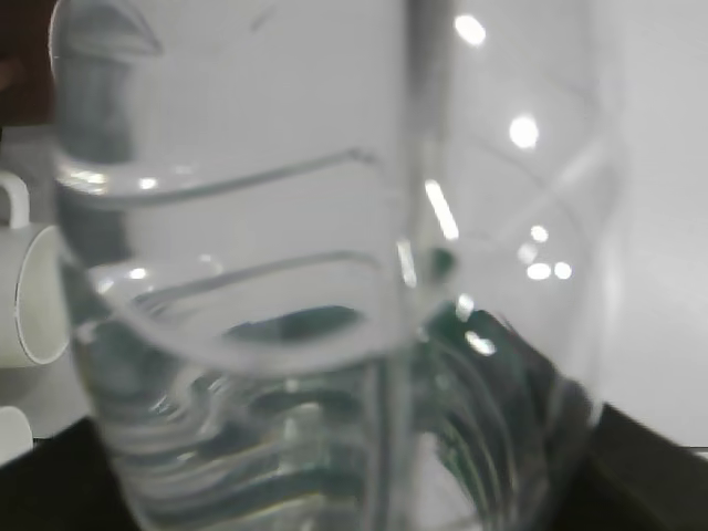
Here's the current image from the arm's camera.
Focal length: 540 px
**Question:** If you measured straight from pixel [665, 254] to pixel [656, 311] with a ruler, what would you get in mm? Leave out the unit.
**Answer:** 42

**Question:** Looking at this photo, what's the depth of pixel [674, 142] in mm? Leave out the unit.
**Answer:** 401

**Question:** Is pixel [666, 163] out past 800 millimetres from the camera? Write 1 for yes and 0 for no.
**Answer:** 0

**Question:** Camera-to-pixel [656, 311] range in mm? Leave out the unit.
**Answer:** 401

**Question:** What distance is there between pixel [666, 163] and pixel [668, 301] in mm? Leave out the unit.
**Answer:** 101

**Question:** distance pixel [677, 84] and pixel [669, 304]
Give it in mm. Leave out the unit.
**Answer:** 161

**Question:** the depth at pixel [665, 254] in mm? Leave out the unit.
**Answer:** 401

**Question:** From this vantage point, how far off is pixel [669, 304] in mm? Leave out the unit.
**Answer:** 401

